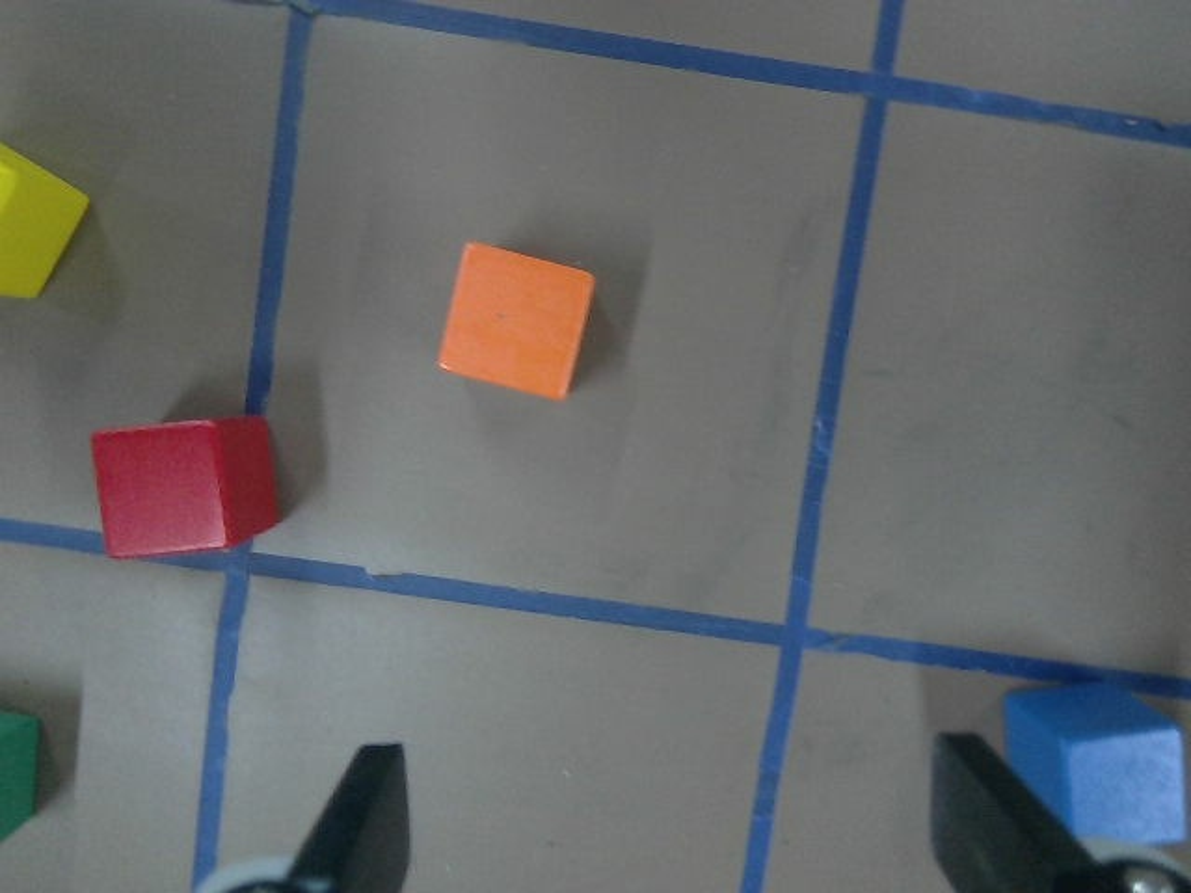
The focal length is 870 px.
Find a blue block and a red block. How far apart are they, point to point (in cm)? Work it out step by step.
Blue block: at (1098, 754), depth ≈ 33.9 cm
Red block: at (183, 484), depth ≈ 32.5 cm
Offset in the image plane ≈ 36.9 cm
Depth offset = 33.9 - 32.5 = 1.4 cm
Total distance = √(offset in the image plane² + depth offset²) = √(36.9² + 1.4²) = 36.9 cm
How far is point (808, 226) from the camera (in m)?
0.37
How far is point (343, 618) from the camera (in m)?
0.38
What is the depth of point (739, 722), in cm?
39.0
